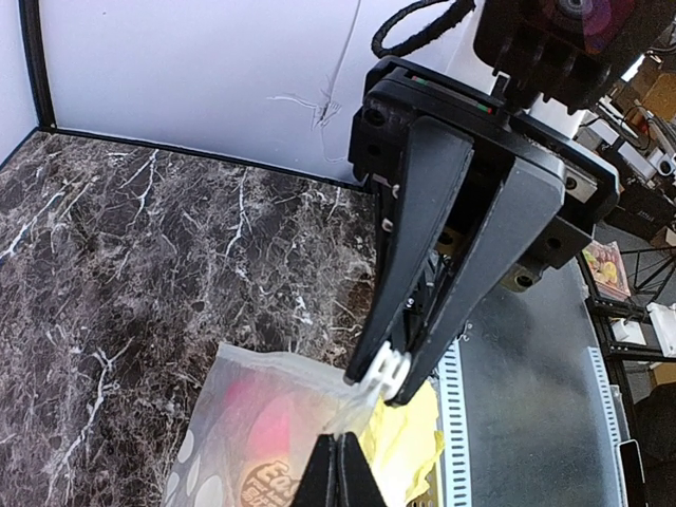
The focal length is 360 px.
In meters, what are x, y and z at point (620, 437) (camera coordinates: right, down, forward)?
(0.545, 0.341, 0.462)

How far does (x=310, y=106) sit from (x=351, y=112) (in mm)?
74

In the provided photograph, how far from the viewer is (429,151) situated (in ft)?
0.326

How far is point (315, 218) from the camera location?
0.587 meters

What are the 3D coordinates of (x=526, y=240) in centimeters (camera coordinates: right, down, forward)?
(5.5, -0.4, 9.1)

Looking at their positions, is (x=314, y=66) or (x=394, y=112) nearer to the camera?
(x=394, y=112)

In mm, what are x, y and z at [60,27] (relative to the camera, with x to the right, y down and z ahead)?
(-502, -425, 453)

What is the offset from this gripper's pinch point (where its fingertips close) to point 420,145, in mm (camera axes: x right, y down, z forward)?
(24, -86, 8)

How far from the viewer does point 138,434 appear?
321 mm

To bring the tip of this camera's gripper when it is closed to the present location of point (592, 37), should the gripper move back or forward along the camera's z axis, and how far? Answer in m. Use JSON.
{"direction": "back", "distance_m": 0.043}

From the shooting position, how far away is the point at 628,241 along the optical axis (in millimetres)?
2637

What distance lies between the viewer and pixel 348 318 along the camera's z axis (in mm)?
486

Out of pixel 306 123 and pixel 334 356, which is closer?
pixel 334 356

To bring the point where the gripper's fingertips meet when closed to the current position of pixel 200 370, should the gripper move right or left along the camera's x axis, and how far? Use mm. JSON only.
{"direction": "left", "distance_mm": 152}

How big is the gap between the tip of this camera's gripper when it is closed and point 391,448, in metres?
0.177

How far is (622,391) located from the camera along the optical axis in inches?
20.89

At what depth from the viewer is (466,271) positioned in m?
0.092

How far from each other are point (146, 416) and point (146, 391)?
0.098 feet

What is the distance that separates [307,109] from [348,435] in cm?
61.2

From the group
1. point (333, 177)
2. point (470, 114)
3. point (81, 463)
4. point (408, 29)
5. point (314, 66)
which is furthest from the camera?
point (333, 177)

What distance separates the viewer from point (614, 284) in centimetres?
103.0

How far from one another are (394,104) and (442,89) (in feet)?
0.066

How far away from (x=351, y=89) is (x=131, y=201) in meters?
0.408

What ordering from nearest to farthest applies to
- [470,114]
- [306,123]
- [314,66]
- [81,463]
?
[470,114] < [81,463] < [314,66] < [306,123]

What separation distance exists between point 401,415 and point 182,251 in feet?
1.202

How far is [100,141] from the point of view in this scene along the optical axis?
568mm
